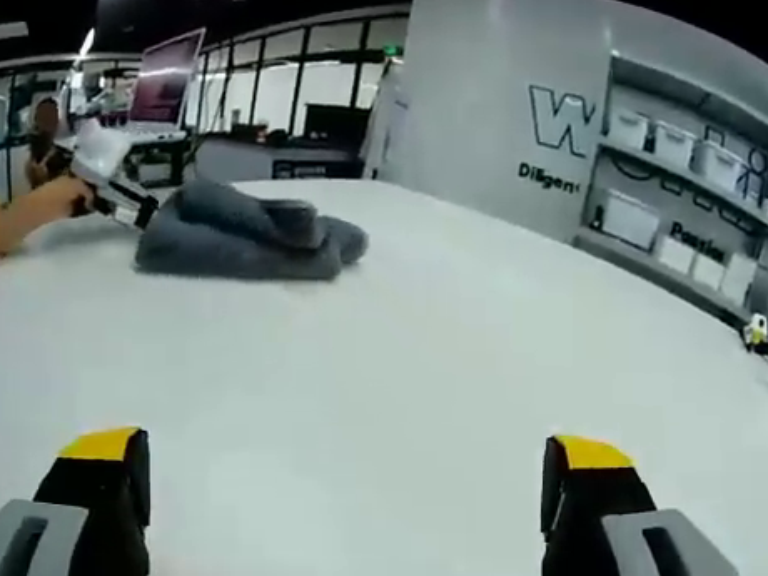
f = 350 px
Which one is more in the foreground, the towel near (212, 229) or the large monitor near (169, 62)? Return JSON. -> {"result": "towel"}
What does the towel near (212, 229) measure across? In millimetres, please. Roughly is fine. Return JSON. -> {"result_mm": 88}
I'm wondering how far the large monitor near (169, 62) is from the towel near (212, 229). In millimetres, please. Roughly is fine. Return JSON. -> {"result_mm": 610}
